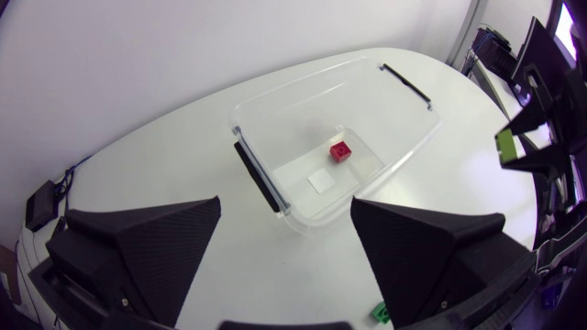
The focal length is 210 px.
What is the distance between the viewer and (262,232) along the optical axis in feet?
1.125

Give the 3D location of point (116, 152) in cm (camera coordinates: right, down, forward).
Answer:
(-47.2, 0.9, 44.1)

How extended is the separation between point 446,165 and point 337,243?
344 mm

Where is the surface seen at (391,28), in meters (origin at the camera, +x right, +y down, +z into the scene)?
(0.437, -0.496, 0.669)

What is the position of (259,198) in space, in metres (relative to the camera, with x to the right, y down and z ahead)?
(-0.048, 0.091, 0.378)

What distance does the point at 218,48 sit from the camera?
45.8 centimetres

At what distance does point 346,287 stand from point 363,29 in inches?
30.11

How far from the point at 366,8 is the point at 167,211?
761 mm

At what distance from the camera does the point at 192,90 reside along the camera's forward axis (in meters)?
0.512

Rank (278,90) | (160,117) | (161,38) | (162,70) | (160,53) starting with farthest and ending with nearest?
(160,117), (162,70), (160,53), (161,38), (278,90)

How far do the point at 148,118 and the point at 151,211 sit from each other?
563 mm

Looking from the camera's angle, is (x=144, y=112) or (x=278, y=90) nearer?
(x=278, y=90)

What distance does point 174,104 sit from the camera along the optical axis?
517mm

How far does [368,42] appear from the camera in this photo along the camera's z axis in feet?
2.237

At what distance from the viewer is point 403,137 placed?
1.160ft

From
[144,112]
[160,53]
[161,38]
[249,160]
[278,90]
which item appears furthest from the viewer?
[144,112]

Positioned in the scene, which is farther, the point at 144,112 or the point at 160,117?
the point at 160,117

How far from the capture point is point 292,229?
13.59 inches

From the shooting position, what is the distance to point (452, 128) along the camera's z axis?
0.470m

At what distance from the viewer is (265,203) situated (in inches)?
14.64

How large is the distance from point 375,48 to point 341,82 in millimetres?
521

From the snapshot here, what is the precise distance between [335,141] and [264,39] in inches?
12.91

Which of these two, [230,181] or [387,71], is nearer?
[387,71]
